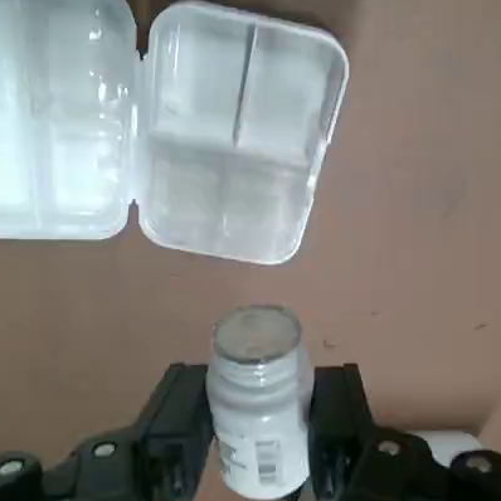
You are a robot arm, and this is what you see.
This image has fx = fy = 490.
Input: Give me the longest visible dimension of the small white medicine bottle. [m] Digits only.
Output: 0.05
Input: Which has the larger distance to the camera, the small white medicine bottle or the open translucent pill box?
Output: open translucent pill box
